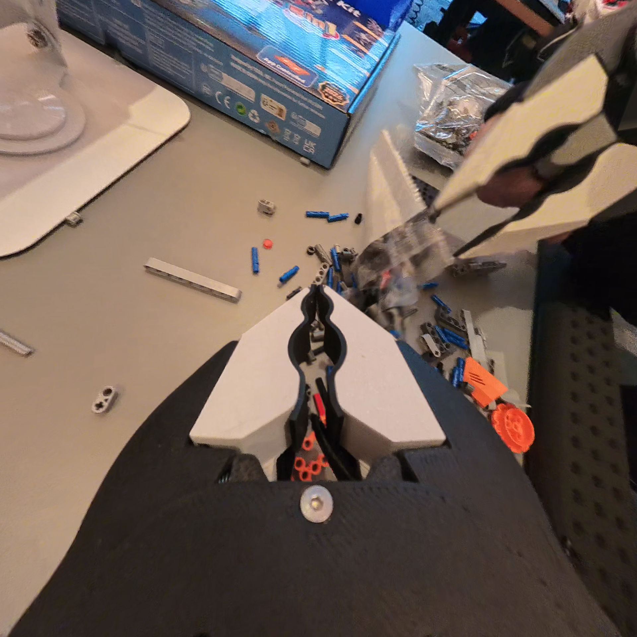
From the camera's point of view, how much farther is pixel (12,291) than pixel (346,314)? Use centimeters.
6.1 cm

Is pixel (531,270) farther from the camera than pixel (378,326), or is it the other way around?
pixel (531,270)

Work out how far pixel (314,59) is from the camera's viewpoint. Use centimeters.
26.2 cm

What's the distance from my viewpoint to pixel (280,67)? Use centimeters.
24.3 cm

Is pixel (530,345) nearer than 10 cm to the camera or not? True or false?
false

